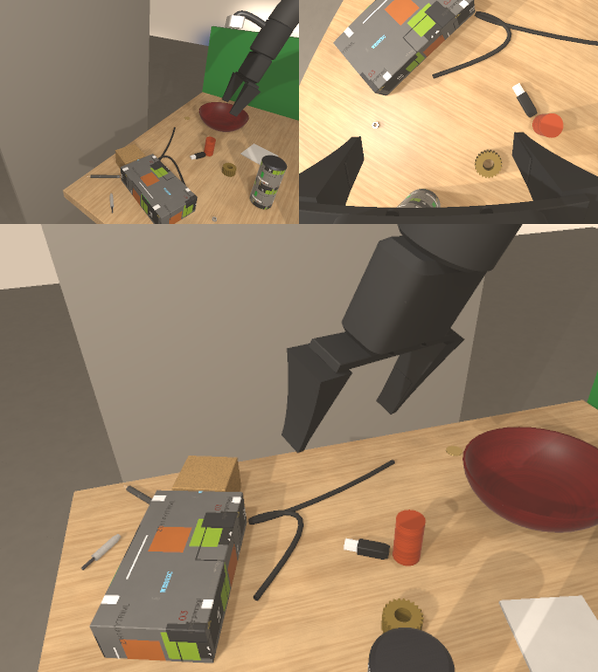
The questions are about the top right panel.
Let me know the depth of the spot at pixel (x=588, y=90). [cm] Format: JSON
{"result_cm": 38.0}
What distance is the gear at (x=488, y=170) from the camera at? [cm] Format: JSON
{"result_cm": 37.8}
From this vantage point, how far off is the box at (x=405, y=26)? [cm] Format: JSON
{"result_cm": 36.4}
